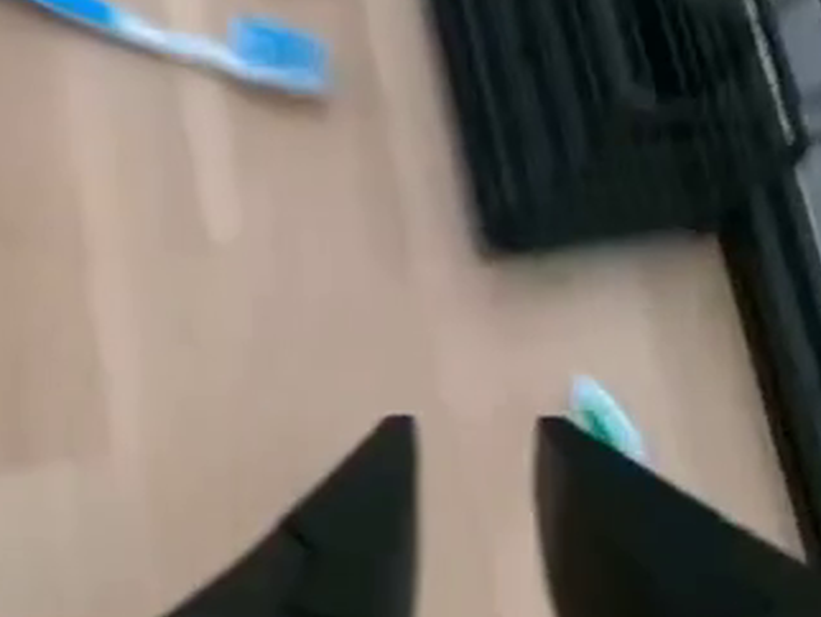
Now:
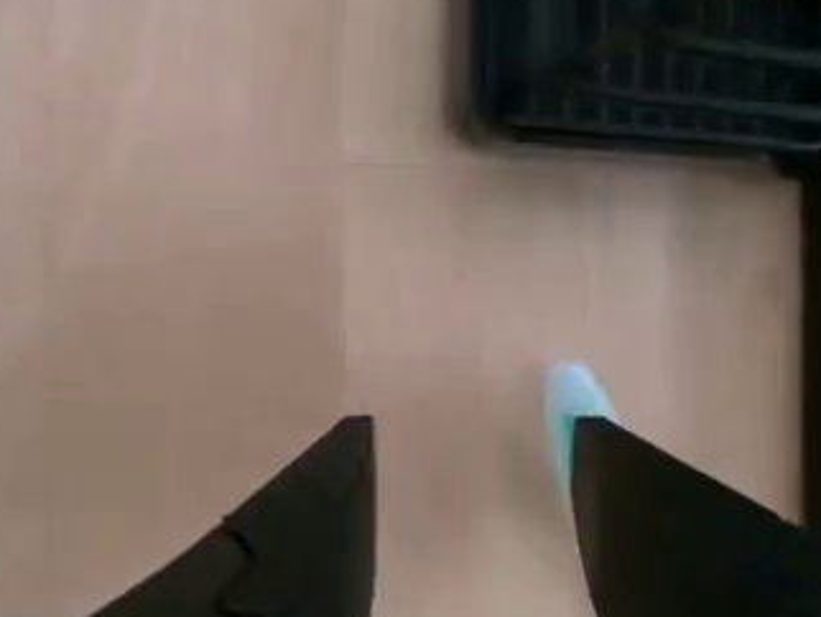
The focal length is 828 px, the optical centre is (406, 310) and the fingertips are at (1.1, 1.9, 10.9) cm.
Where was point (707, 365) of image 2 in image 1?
[683, 368]
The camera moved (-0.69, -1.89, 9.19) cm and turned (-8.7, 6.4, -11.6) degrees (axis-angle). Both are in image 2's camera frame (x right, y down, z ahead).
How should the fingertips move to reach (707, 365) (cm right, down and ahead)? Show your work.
In image 1: (683, 368)
Lens distortion: small
Corrected for the turn = (683, 368) rotated by (8.7, -6.4, 11.6) degrees = (579, 287)
Shift in x = 579 − 707 = -128 px
Pixels from centre = 579 − 406 = 173 px
Depth = (focal length × move right − pixels from centre × move ahead) ÷ shift = (828 × (-0.69) − 173 × 9.19) ÷ (-128) = (-571.32 − 1589.87) ÷ (-128) = -2161.19 ÷ (-128) = 16.9 cm
Right of the camera = (x − centre x) × depth ÷ focal length = (707 − 406) × 16.9 ÷ 828 = 6.1 cm
Down from the camera = (y − centre y) × depth ÷ focal length = (365 − 310) × 16.9 ÷ 828 = 1.1 cm
From the fingertips = (right, down, depth) − fingertips = (6.1, 1.1, 16.9) − (1.1, 1.9, 10.9) = (5.0, -0.8, 6.0) cm
Between the fingers? no
